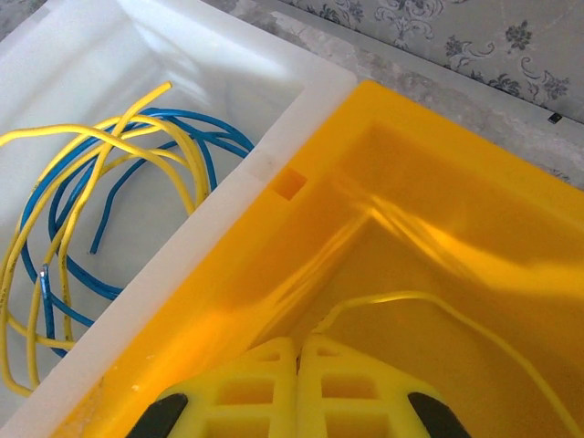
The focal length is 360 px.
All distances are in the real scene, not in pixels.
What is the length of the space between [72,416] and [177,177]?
0.239 ft

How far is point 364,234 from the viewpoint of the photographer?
0.482 ft

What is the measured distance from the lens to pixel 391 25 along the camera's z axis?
7.97 inches

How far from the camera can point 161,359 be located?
7.5 centimetres

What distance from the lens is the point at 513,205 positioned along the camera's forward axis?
0.078m

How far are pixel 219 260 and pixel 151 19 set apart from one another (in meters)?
0.104

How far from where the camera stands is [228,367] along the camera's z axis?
74 millimetres

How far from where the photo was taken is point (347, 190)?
0.329ft

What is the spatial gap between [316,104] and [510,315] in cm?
10.0

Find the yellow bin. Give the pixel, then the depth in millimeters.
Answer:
(438, 183), 90 millimeters

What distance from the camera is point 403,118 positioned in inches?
3.29

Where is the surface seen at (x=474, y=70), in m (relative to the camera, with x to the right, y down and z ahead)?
(0.098, -0.080, 0.191)

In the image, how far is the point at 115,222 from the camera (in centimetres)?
18.1

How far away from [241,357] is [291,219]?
0.033 m

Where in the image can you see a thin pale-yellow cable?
(423,296)

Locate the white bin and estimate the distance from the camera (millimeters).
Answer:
[210,210], 86 millimeters

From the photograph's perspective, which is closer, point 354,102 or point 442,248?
point 354,102

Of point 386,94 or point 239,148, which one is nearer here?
point 386,94

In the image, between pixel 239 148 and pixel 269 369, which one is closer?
pixel 269 369

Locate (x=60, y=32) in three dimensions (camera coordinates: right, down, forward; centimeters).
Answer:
(-8.7, -7.0, 13.2)
